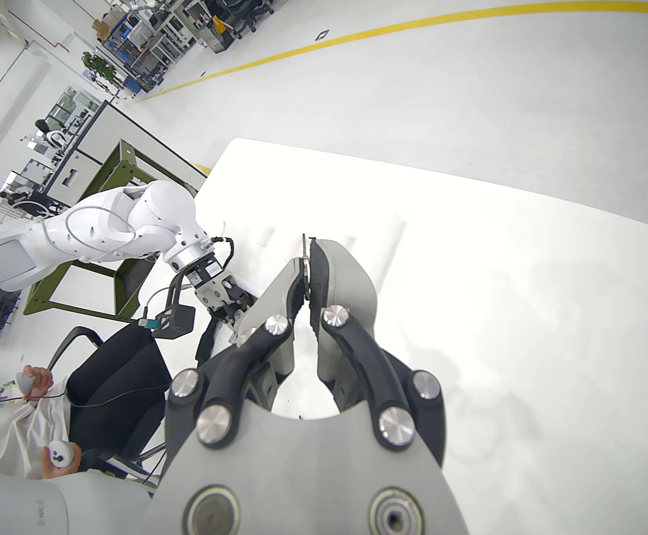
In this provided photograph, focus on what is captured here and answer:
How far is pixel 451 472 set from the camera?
233 mm

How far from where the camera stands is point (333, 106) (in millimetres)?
1572

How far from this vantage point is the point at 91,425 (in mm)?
660

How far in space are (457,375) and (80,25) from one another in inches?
300.24

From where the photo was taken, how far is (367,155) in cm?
126.3

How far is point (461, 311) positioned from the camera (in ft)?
0.916

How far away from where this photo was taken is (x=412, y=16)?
1.499m

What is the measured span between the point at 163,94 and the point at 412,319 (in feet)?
20.068

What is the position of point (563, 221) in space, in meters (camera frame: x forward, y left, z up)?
(0.250, -0.281, 0.043)

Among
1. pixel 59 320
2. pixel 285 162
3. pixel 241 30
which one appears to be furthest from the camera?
pixel 241 30

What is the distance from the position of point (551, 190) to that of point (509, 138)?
28.3cm

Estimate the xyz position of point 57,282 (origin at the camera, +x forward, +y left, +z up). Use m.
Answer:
(0.849, 0.955, -0.088)

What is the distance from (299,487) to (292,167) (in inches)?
21.35

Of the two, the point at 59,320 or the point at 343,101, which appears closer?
the point at 343,101

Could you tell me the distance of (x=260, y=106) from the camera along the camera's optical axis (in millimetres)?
2114

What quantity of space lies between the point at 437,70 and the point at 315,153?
125.9 centimetres

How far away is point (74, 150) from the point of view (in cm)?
145.6

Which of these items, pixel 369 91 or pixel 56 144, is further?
pixel 56 144

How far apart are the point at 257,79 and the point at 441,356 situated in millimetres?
2932

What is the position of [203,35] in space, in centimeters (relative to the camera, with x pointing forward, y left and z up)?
(348.8, 170.5, 344.9)

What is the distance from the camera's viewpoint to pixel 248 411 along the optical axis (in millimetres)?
63

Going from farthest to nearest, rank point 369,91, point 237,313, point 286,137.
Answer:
1. point 286,137
2. point 369,91
3. point 237,313

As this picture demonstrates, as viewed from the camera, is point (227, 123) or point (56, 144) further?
point (56, 144)
